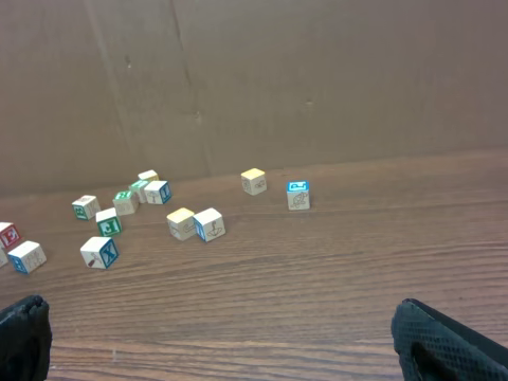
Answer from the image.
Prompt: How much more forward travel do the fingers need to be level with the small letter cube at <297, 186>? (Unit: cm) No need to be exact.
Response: 37

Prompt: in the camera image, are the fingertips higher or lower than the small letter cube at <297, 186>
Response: lower

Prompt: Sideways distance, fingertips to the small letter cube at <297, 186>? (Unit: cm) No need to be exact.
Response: 9 right

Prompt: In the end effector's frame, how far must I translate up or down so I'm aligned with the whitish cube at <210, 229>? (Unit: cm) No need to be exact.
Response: 16 down

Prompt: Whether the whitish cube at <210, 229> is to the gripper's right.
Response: no

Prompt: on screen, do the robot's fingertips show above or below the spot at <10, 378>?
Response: above

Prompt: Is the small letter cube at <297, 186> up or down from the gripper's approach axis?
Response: down

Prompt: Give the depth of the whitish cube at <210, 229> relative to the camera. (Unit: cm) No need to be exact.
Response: 45

